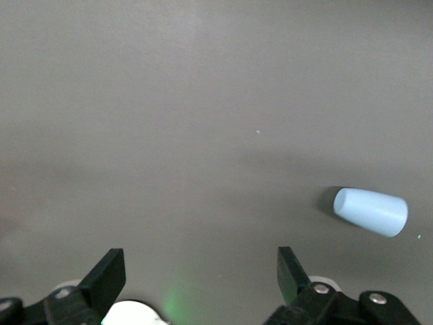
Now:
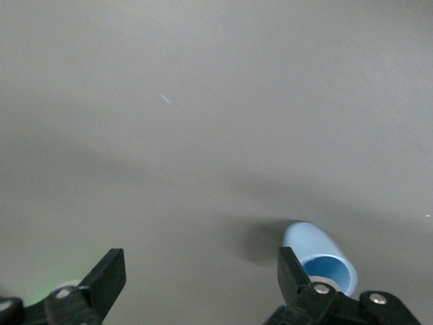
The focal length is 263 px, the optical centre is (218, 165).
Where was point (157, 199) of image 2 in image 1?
[262, 208]
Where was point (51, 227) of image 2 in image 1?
[181, 244]
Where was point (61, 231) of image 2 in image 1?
[189, 245]
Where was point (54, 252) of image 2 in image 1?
[185, 262]
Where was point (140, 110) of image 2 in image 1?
[243, 145]
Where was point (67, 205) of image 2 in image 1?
[192, 225]
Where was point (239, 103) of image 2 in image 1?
[317, 128]
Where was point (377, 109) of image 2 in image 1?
[422, 112]
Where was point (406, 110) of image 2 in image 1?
out of view
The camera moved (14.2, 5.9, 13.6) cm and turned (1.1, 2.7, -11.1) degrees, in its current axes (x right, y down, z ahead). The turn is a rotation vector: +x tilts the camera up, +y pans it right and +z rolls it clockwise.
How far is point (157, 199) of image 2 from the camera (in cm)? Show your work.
Same point in image 1: (262, 208)
Lens distortion: small
Corrected for the turn = (262, 208) rotated by (-1.1, -2.7, 11.1) degrees = (240, 219)
Shift in x = 240 - 157 = 83 px
Pixels from centre = 240 - 218 = 22 px
Depth = (focal length * move right - pixels from centre * move ahead) / shift = (263 * 14.2 - 22 * 13.6) / 83 = (3734.6 - 299.2) / 83 = 3435.4 / 83 = 41.4 cm
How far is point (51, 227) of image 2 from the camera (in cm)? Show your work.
Same point in image 1: (181, 244)
Lens distortion: small
Corrected for the turn = (181, 244) rotated by (-1.1, -2.7, 11.1) degrees = (153, 240)
Shift in x = 153 - 51 = 102 px
Pixels from centre = 153 - 218 = -65 px
Depth = (focal length * move right - pixels from centre * move ahead) / shift = (263 * 14.2 - (-65) * 13.6) / 102 = (3734.6 - (-884)) / 102 = 4618.6 / 102 = 45.3 cm
